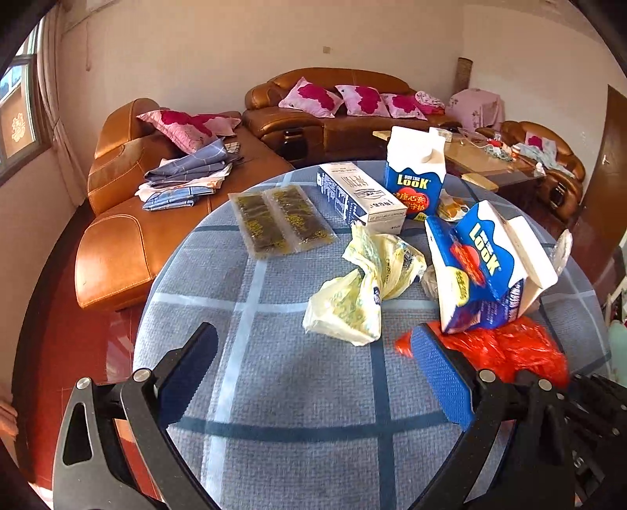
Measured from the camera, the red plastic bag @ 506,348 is 13 cm away.
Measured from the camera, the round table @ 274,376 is 15 cm away.
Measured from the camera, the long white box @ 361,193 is 26 cm away.
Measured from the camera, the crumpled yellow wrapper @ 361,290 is 16 cm away.
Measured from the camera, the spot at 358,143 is 179 cm away.
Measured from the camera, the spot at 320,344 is 17 cm away.
